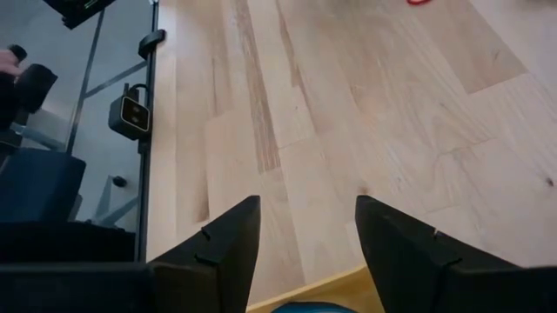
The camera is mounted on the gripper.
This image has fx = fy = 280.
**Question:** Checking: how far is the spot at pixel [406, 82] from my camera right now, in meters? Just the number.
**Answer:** 0.277

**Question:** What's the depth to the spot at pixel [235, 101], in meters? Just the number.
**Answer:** 0.362

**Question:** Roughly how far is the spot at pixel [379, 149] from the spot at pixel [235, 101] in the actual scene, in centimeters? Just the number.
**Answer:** 19.2

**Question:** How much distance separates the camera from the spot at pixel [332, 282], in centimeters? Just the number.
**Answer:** 19.1

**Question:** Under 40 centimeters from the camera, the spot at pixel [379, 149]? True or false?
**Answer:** True.

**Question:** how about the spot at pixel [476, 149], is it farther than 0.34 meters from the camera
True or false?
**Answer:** False.

